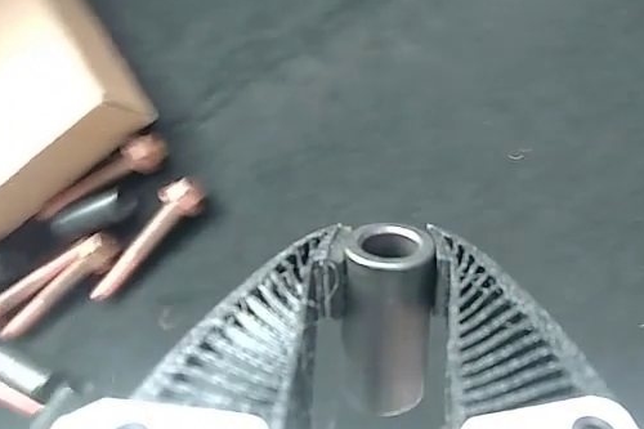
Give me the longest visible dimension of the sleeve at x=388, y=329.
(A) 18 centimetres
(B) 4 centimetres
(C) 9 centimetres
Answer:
(B) 4 centimetres
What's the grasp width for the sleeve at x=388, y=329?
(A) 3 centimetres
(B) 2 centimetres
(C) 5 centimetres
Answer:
(B) 2 centimetres
